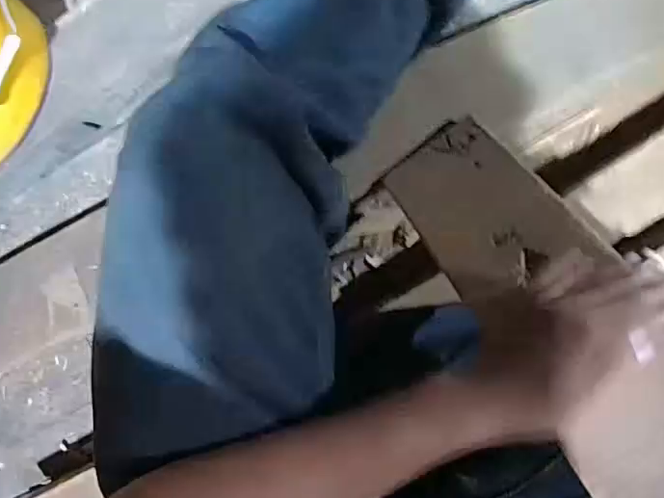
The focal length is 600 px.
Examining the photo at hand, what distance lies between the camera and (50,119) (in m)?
0.647

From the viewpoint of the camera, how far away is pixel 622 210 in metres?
0.592

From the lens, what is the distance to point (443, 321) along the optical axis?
0.534 meters

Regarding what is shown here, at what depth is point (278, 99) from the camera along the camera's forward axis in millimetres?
342

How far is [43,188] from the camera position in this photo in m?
0.698

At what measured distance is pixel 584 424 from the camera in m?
0.339

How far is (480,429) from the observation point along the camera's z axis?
0.332 metres

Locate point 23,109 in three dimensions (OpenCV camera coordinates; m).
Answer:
(-0.341, -0.147, 0.577)

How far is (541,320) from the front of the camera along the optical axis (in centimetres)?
35.1

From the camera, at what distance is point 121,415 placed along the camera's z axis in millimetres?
368
